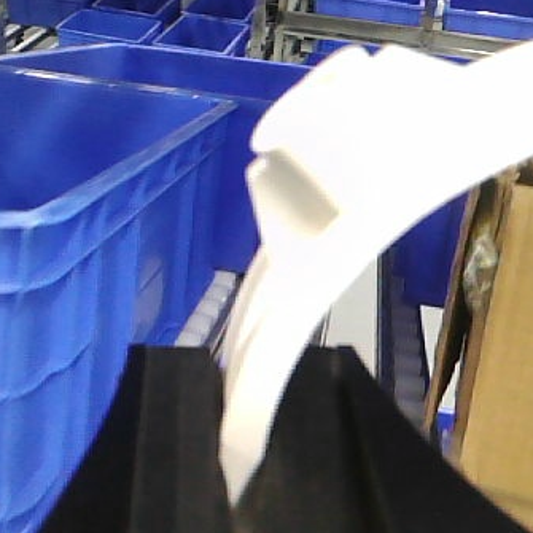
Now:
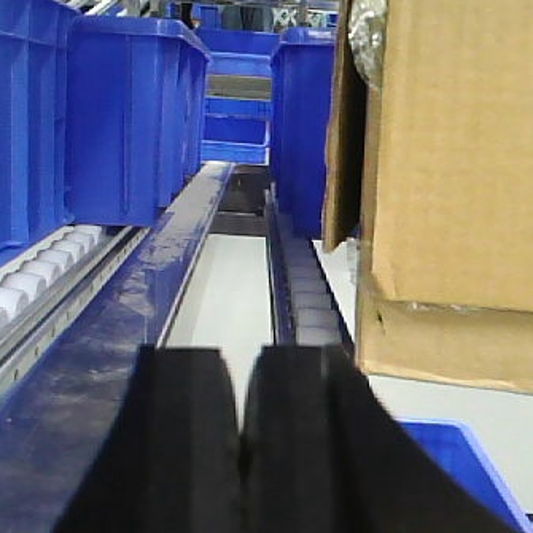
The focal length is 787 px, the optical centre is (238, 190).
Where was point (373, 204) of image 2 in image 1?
[467, 406]
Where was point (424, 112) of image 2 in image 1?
[517, 350]
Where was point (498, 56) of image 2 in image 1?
out of view
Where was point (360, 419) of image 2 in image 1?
on the gripper
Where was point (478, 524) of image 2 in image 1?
on the gripper
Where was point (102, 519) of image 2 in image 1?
on the gripper
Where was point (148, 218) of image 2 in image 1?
hidden
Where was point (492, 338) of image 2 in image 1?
out of view
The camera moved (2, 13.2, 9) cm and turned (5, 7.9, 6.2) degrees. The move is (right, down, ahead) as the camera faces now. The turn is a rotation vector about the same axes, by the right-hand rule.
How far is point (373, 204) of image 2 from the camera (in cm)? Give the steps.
In image 1: (467, 406)
Lens distortion: small
Without the rotation = (467, 406) rotated by (-5, -7.9, -6.2) degrees = (383, 453)
Disparity in y = 453 − 204 = 249 px
Pixels from centre = 453 − 190 = 263 px
Depth = (focal length × move down − pixels from centre × move ahead) ÷ disparity = (787 × 13.2 − 263 × 9) ÷ 249 = (10388.4 − 2367) ÷ 249 = 8021.4 ÷ 249 = 32.2 cm
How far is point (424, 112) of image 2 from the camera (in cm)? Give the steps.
In image 1: (517, 350)
Lens distortion: small
Without the rotation = (517, 350) rotated by (-5, -7.9, -6.2) degrees = (423, 390)
Disparity in y = 390 − 112 = 278 px
Pixels from centre = 390 − 190 = 200 px
Depth = (focal length × move down − pixels from centre × move ahead) ÷ disparity = (787 × 13.2 − 200 × 9) ÷ 278 = (10388.4 − 1800) ÷ 278 = 8588.4 ÷ 278 = 30.9 cm
